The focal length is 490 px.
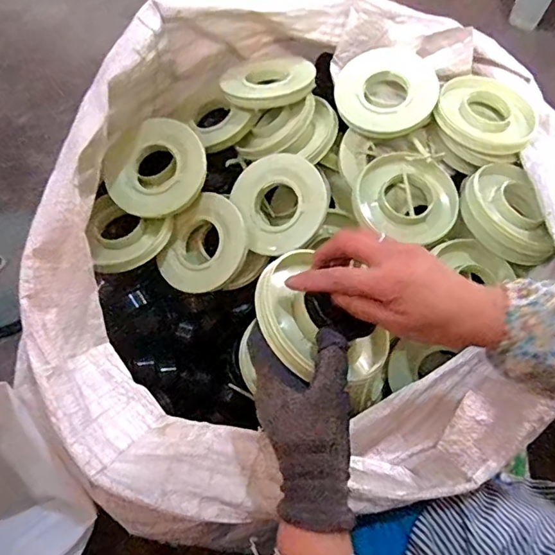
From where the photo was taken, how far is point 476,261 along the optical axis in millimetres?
606

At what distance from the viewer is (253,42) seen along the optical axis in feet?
2.35

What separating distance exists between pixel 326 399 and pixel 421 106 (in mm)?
448

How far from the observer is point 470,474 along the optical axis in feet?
1.46

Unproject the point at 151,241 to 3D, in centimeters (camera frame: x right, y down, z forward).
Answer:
(-16.5, -4.6, 64.2)

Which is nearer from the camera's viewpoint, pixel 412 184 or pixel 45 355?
pixel 45 355

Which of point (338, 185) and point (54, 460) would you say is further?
point (338, 185)

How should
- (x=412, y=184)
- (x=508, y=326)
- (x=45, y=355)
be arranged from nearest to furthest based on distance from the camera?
1. (x=508, y=326)
2. (x=45, y=355)
3. (x=412, y=184)

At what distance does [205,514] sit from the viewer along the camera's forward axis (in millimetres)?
428

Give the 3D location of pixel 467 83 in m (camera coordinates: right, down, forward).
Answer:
(0.259, -0.265, 0.671)

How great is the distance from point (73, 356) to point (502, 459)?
0.43m

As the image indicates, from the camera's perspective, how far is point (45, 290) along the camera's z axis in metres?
0.48

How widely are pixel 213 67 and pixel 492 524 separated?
66.8 centimetres

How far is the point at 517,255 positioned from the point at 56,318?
51.5 cm

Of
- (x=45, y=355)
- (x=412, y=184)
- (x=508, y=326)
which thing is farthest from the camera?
(x=412, y=184)

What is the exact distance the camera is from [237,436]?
0.47 m

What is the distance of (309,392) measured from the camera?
14.34 inches

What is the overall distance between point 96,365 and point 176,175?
258mm

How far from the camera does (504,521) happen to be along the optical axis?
449 millimetres

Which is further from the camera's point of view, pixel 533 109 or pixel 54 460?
pixel 533 109

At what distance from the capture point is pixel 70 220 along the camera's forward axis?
48.0 cm

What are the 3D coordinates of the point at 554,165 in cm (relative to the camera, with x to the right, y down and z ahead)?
(33.6, -13.6, 59.7)

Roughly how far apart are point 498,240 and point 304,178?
0.24m
